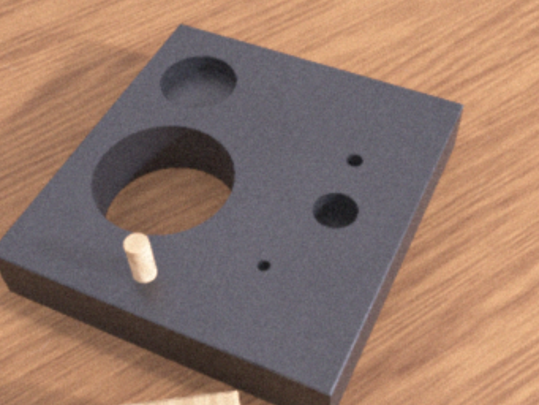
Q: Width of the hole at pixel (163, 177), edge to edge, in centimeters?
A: 5 centimetres.
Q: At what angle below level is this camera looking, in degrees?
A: 51°.
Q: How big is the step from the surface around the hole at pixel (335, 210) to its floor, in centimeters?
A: 1 centimetre.
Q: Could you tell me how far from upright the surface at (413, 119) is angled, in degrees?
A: 90°.
